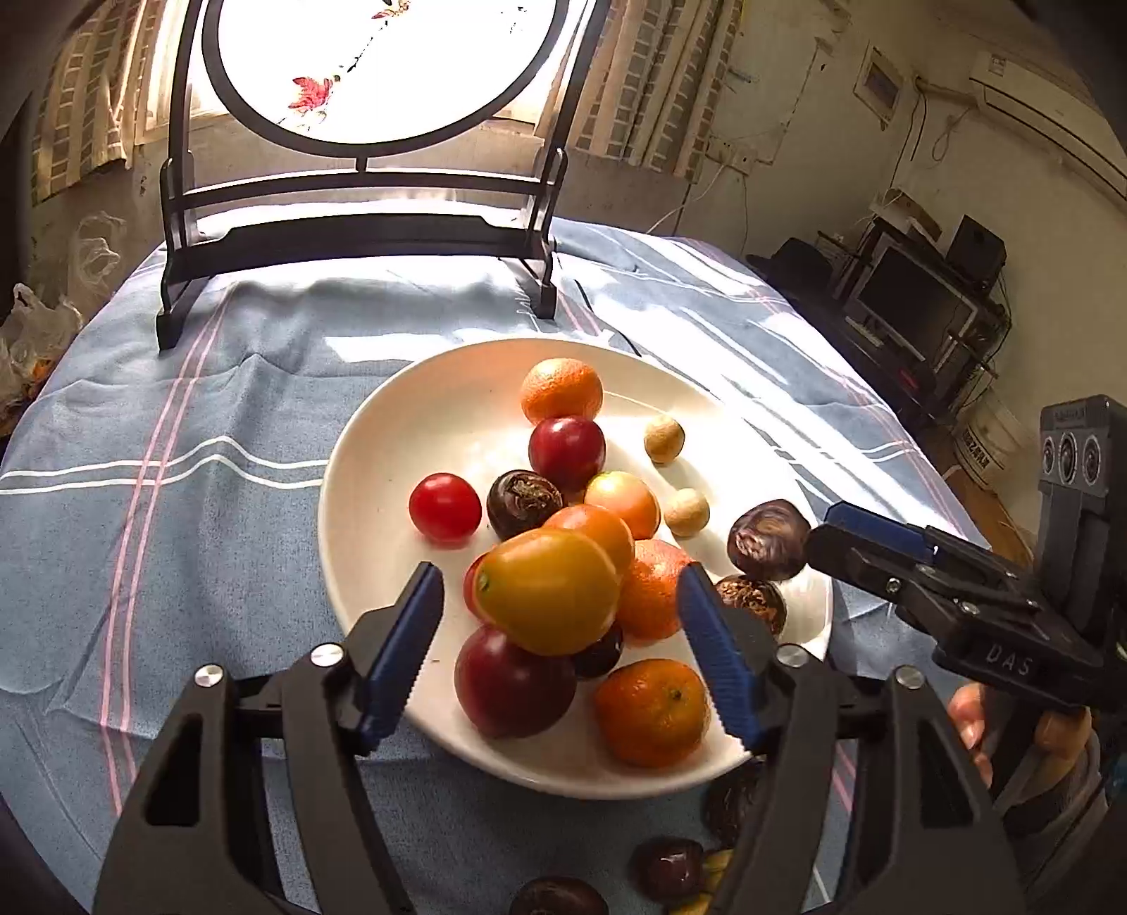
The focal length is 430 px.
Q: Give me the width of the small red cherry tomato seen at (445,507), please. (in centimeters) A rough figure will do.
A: About 3 cm.
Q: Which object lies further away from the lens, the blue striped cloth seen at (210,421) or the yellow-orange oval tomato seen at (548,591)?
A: the blue striped cloth
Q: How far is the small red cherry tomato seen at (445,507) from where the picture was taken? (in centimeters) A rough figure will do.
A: The camera is 18 cm from the small red cherry tomato seen at (445,507).
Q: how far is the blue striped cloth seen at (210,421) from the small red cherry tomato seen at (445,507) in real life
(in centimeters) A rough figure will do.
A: Straight line: 15 cm.
